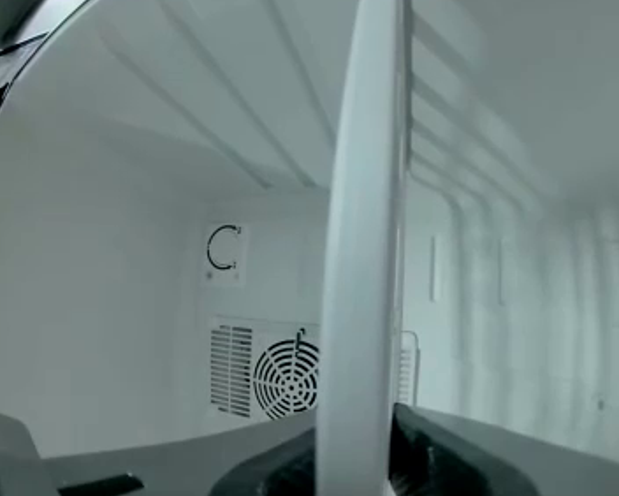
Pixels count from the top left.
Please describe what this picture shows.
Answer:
The picture shows the empty white interior of what appears to be a refrigerator or freezer, with an upright divider in the middle and a vented panel on the back wall.
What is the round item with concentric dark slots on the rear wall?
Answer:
It appears to be a fan grille.
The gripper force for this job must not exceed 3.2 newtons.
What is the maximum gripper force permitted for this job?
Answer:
3.2 newtons.
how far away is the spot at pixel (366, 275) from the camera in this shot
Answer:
5.8 cm
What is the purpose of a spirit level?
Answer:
A spirit level is used to check whether a surface is perfectly horizontal or vertical.
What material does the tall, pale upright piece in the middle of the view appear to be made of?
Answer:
It appears to be made of plastic.
